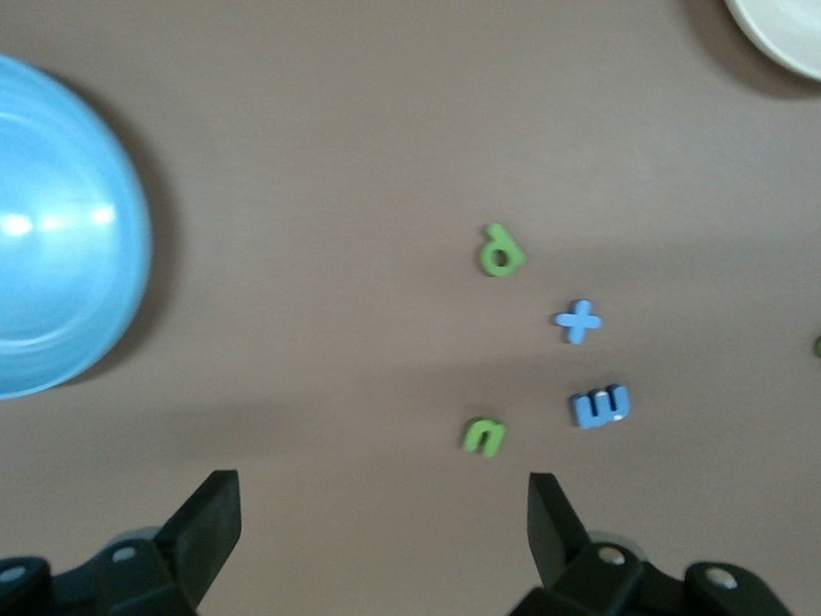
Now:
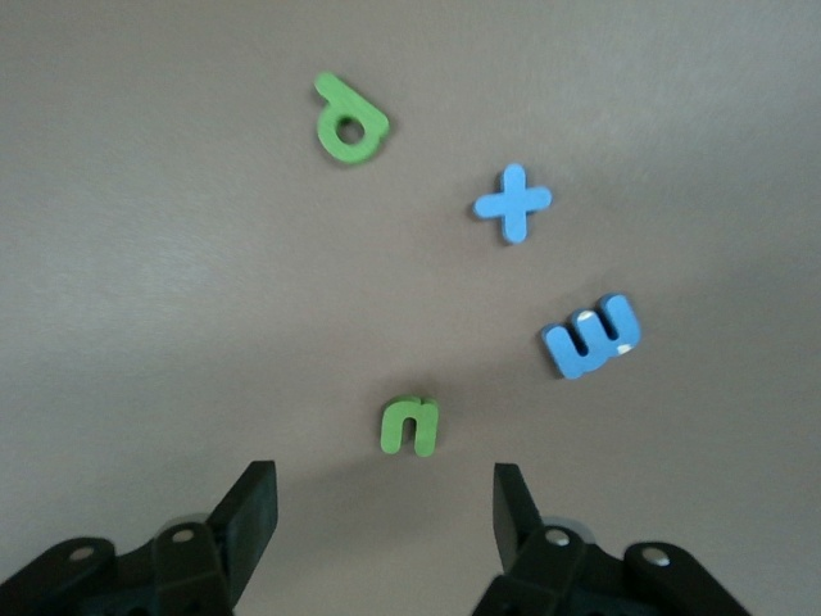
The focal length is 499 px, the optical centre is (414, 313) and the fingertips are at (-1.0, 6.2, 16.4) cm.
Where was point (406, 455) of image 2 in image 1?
[477, 453]
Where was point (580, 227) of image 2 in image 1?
[610, 342]
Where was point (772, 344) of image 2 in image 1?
[698, 433]
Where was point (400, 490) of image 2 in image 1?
[466, 475]
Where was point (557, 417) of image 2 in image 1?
[569, 450]
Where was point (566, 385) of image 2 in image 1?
[579, 431]
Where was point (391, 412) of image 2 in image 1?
[476, 425]
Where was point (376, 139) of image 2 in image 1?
[514, 266]
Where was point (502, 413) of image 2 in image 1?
[539, 440]
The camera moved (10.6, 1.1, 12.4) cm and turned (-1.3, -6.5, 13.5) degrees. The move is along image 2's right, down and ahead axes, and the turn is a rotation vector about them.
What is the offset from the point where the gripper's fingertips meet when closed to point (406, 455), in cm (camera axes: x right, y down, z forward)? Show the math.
Match in image 1: (477, 453)
Lens distortion: small
Without the rotation = (477, 453) rotated by (1.3, 6.5, -13.5) degrees = (565, 419)
Disparity in x = 565 − 406 = 159 px
Pixels from centre = 565 − 414 = 151 px
Depth = (focal length × move right − pixels from centre × move ahead) ÷ disparity = (499 × 10.6 − 151 × 12.4) ÷ 159 = (5289.4 − 1872.4) ÷ 159 = 3417 ÷ 159 = 21.5 cm
Right of the camera = (x − centre x) × depth ÷ focal length = (406 − 414) × 21.5 ÷ 499 = -0.3 cm
Down from the camera = (y − centre y) × depth ÷ focal length = (455 − 313) × 21.5 ÷ 499 = 6.1 cm
From the fingertips = (right, down, depth) − fingertips = (-0.3, 6.1, 21.5) − (-1.0, 6.2, 16.4) = (0.7, -0.1, 5.1) cm
Would closing now pinch that exact spot? no
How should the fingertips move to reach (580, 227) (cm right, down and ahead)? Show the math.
Match in image 1: (610, 342)
Lens distortion: small
Without the rotation = (610, 342) rotated by (1.3, 6.5, -13.5) degrees = (678, 276)
Disparity in x = 678 − 580 = 98 px
Pixels from centre = 678 − 414 = 264 px
Depth = (focal length × move right − pixels from centre × move ahead) ÷ disparity = (499 × 10.6 − 264 × 12.4) ÷ 98 = (5289.4 − 3273.6) ÷ 98 = 2015.8 ÷ 98 = 20.6 cm
Right of the camera = (x − centre x) × depth ÷ focal length = (580 − 414) × 20.6 ÷ 499 = 6.9 cm
Down from the camera = (y − centre y) × depth ÷ focal length = (227 − 313) × 20.6 ÷ 499 = -3.6 cm
From the fingertips = (right, down, depth) − fingertips = (6.9, -3.6, 20.6) − (-1.0, 6.2, 16.4) = (7.9, -9.8, 4.2) cm
Would closing now pinch that exact spot? no
